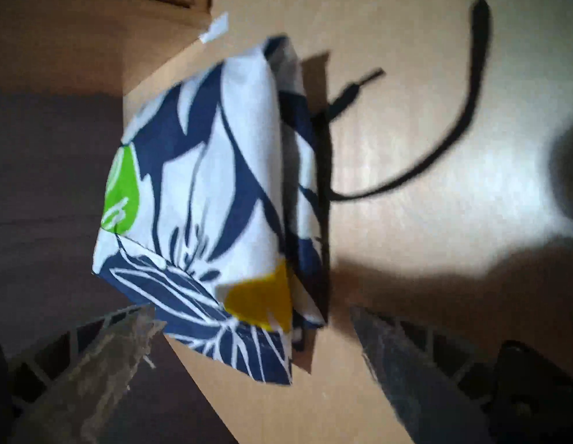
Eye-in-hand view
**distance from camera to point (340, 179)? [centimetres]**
13.1cm.

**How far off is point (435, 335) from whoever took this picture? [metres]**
0.078m.

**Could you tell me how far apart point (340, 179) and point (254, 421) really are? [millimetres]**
209mm.

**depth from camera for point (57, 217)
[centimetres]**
80.4cm.

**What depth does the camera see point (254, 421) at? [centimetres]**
21.5cm.

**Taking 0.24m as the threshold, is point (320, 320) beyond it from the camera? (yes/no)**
No.

